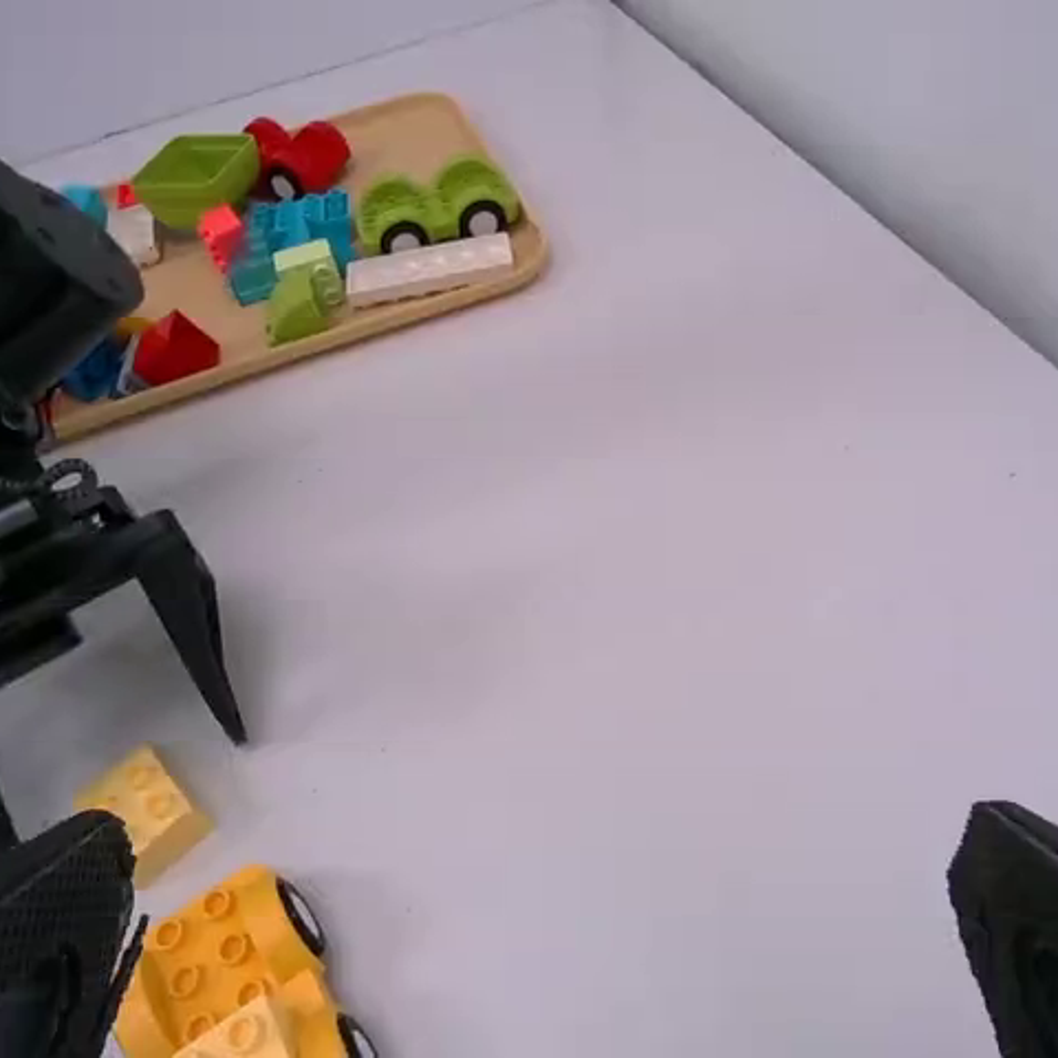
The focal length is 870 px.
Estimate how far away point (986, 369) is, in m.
0.405
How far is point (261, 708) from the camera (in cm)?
34.2
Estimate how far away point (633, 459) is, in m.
0.398
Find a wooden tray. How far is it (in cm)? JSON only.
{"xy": [411, 133], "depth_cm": 62.4}
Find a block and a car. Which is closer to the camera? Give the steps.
Block: pixel (166, 825), depth ~ 29.6 cm
Car: pixel (468, 199), depth ~ 50.5 cm
Comparison: 29.6 < 50.5
Closer: block
